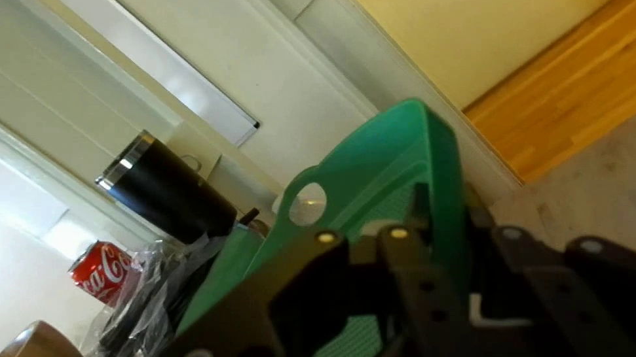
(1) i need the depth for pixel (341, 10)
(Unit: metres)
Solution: 1.496 metres
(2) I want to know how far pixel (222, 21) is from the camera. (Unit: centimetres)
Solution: 148.8 centimetres
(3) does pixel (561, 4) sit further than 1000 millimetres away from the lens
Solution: yes
